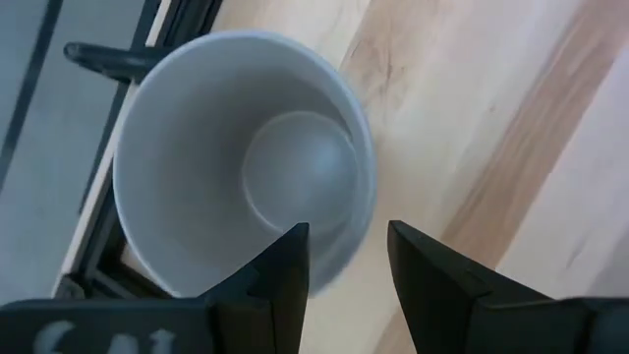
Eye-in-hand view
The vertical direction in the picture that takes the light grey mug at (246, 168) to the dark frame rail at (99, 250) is down.
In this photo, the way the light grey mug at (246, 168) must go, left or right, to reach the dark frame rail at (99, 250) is left.
